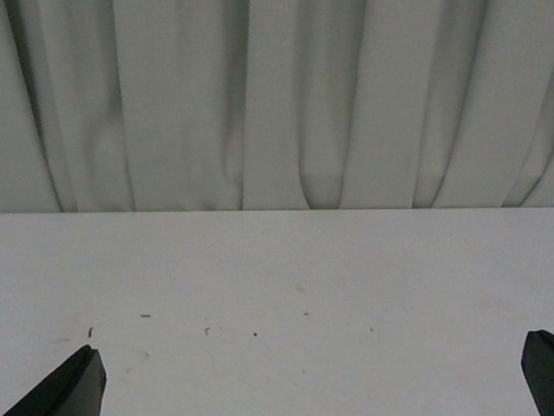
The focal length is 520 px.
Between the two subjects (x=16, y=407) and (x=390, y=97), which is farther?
(x=390, y=97)

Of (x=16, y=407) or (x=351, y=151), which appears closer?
(x=16, y=407)

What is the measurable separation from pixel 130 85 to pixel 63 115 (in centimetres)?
8.7

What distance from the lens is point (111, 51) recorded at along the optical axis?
0.56 m

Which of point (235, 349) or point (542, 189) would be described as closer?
point (235, 349)

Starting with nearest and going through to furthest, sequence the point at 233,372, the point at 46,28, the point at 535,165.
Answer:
1. the point at 233,372
2. the point at 46,28
3. the point at 535,165

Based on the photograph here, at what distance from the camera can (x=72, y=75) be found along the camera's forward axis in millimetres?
558

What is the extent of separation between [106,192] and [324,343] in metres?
0.34

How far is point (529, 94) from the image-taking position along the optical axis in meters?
0.59

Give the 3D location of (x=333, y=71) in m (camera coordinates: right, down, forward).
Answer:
(0.061, -0.150, 0.586)

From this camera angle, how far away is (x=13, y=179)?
0.62 meters

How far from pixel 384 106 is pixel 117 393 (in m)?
0.40

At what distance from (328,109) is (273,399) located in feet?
1.10

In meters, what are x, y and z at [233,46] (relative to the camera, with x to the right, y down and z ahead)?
(-0.047, -0.172, 0.563)

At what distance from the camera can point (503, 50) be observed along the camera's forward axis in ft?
1.85

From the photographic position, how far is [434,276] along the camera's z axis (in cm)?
57.6

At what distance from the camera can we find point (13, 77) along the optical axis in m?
0.55

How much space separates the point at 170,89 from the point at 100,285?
22.7cm

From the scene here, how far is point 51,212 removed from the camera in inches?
25.85

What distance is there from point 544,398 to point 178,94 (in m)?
0.53

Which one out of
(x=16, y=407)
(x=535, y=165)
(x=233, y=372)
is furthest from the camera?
(x=535, y=165)

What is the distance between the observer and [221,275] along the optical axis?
0.57 meters

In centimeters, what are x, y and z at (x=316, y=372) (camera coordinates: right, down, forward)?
(3.3, 13.9, 43.8)
